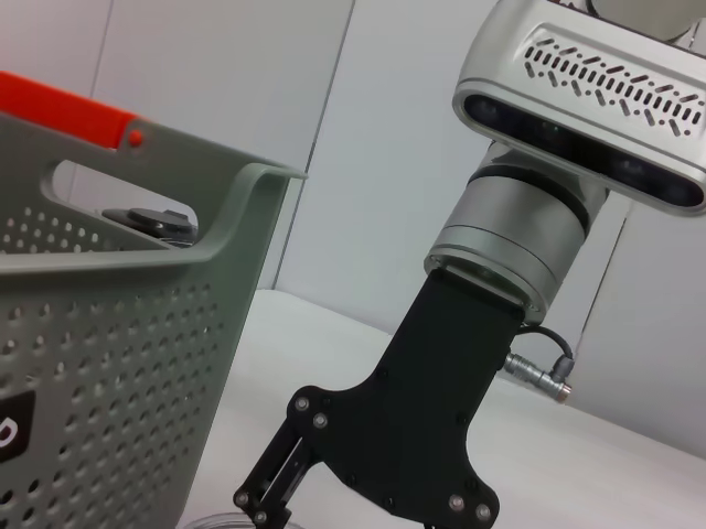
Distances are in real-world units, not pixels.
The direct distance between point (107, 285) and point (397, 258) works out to 25 inches.
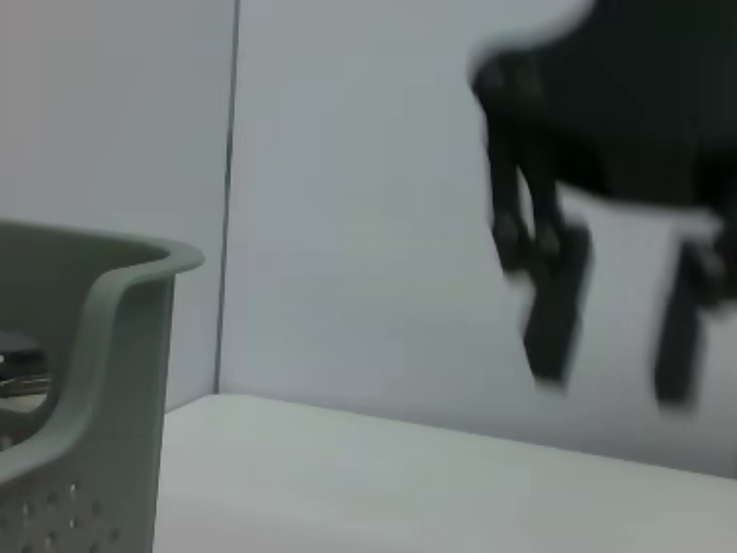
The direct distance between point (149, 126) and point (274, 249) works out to 6 inches.
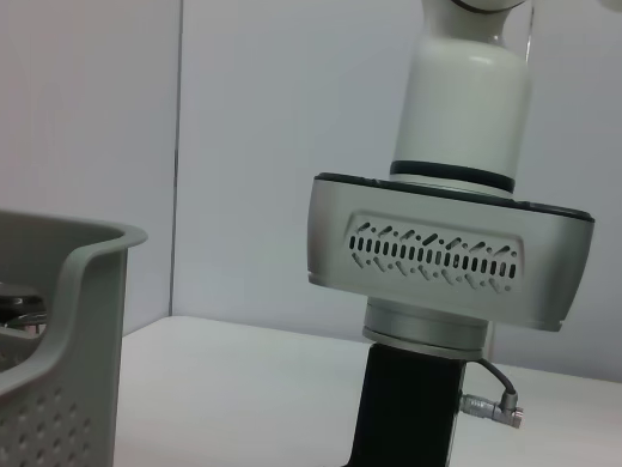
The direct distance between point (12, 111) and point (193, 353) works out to 12 inches.
